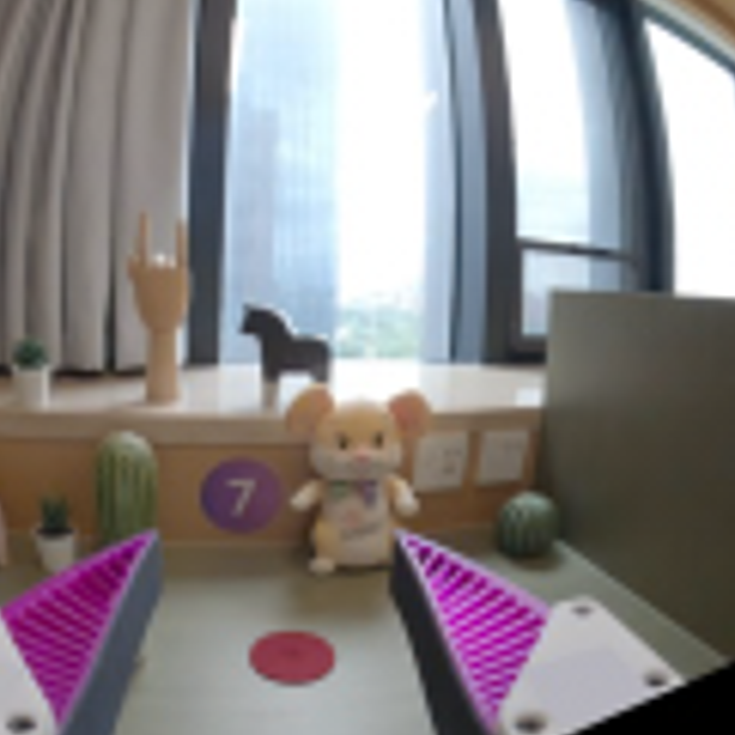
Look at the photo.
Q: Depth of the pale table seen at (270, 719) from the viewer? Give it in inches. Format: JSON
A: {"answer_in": 15.9}
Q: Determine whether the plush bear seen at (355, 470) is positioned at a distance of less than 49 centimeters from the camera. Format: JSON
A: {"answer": false}
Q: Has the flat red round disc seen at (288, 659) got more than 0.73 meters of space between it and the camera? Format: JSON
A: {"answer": false}
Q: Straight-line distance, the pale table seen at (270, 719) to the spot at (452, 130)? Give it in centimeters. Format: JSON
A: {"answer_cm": 149.4}
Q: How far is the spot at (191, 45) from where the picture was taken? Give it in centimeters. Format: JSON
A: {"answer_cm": 95.3}
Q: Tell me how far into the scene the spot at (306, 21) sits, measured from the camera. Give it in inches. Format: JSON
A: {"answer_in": 48.8}
